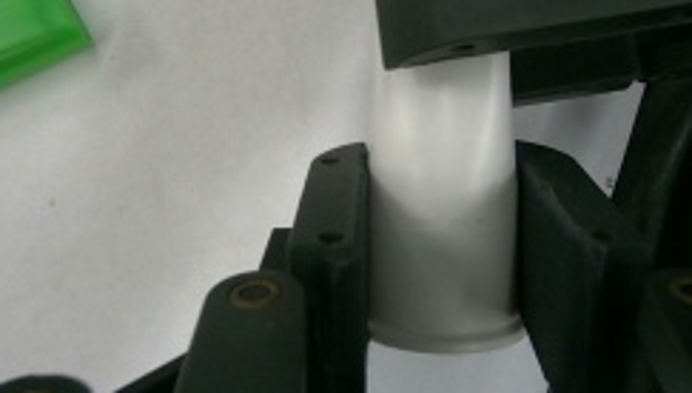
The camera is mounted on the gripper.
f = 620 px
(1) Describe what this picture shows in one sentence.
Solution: A black gripper holds a smooth white cylindrical object above a pale surface, with part of a shiny green object in the top left corner.
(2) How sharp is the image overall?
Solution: Slightly blurry and grainy
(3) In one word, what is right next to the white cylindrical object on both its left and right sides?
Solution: Gripper
(4) Distance from the white tube located at x=439, y=237 to the spot at x=160, y=123? Answer in a sentence.
Solution: My estimate is 9.8 cm.
